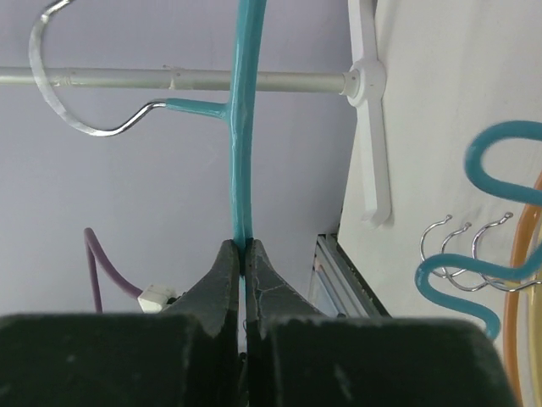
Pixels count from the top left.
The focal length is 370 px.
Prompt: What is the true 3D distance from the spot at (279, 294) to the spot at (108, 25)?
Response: 529 millimetres

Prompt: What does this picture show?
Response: A black gripper holds a teal clothes hanger by a white pole, with more hangers lying on a white surface.

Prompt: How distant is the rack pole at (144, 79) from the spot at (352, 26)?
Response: 281 millimetres

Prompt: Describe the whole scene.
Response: A black gripper grasps a teal hanger whose metal hook is near a white rack pole. On the right, more hangers in teal, orange and yellow lie on a white surface, with their metal hooks close together. A purple cable with a pale connector is visible against the grey background on the left.

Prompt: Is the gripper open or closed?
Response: Closed on an object

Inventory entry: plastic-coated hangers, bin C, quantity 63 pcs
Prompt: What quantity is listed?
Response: 63 pcs

